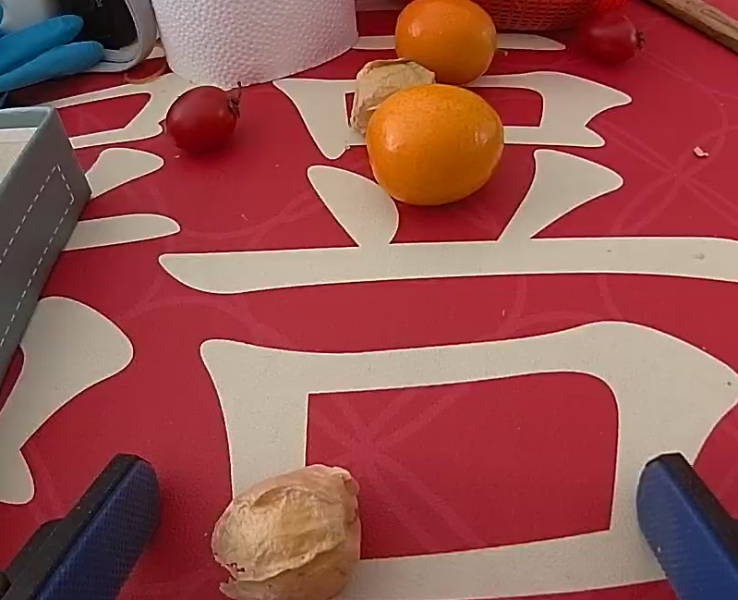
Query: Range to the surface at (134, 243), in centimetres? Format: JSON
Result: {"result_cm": 16}
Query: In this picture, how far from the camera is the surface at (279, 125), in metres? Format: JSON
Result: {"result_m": 0.19}
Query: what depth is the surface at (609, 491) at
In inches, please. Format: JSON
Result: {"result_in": 4}
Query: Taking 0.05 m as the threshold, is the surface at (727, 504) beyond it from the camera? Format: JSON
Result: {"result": true}
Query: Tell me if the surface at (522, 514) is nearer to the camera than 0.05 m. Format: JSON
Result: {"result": false}
